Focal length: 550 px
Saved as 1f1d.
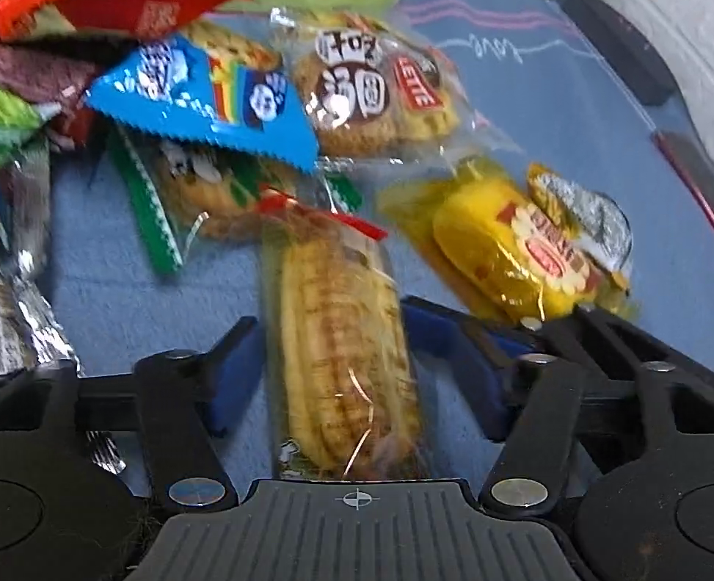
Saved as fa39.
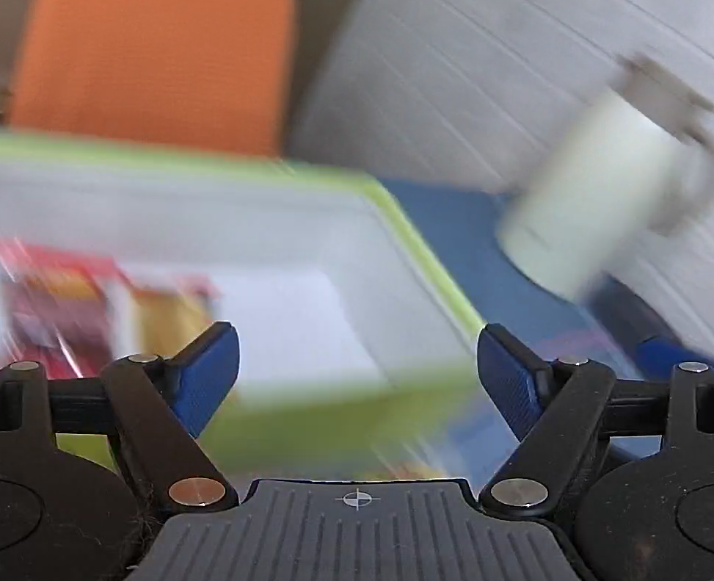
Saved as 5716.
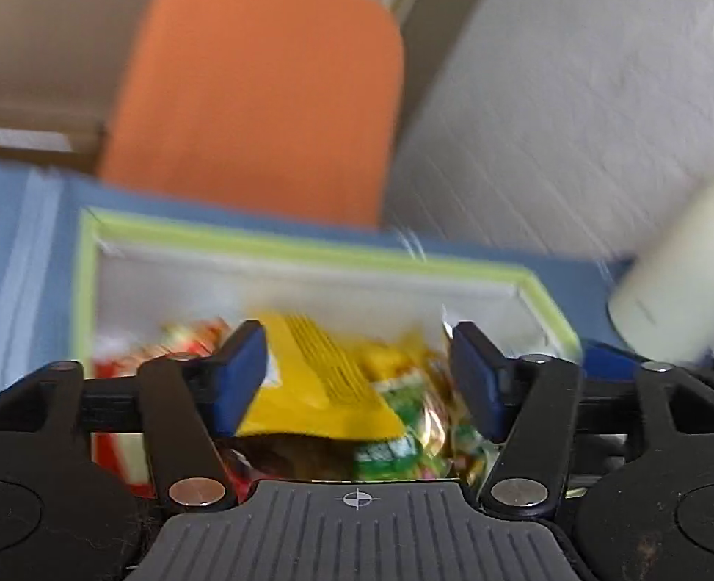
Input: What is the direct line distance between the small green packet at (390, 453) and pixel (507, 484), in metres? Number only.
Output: 0.188
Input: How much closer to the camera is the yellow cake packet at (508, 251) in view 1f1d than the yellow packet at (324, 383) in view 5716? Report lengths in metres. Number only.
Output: 0.047
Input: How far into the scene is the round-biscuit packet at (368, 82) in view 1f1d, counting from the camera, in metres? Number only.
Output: 0.185
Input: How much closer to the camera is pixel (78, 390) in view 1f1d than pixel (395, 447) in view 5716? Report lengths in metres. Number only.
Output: 0.165
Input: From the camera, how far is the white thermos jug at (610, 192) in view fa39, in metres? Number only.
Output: 0.493
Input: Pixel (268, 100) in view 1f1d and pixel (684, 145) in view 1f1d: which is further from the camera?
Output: pixel (684, 145) in view 1f1d
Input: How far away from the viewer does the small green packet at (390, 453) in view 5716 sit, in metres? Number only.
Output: 0.249
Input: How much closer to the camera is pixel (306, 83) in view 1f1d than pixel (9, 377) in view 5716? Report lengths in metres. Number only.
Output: 0.058
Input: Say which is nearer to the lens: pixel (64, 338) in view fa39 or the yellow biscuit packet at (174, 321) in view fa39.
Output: pixel (64, 338) in view fa39
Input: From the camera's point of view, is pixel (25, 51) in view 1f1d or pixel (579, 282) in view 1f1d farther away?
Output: pixel (579, 282) in view 1f1d
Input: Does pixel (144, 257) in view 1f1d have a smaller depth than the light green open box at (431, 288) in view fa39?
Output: Yes
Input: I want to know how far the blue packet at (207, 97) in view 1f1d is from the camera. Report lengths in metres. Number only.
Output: 0.156
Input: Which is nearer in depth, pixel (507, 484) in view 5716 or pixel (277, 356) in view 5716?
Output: pixel (507, 484) in view 5716
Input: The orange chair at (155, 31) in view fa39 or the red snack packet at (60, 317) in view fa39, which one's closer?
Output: red snack packet
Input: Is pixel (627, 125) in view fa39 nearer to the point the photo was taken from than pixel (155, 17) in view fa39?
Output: Yes
